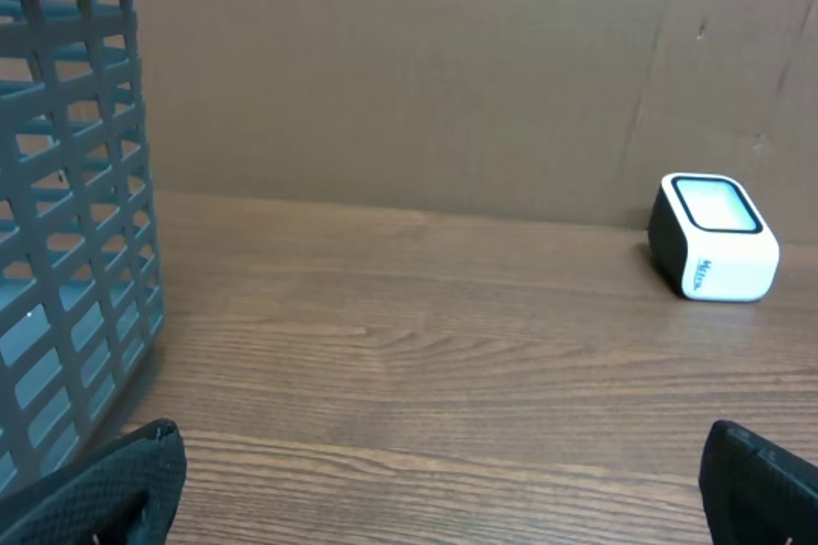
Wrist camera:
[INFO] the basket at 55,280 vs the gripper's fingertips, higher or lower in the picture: Higher.
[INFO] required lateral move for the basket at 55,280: Left.
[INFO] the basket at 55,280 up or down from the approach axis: Down.
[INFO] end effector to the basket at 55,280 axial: 0.114m.
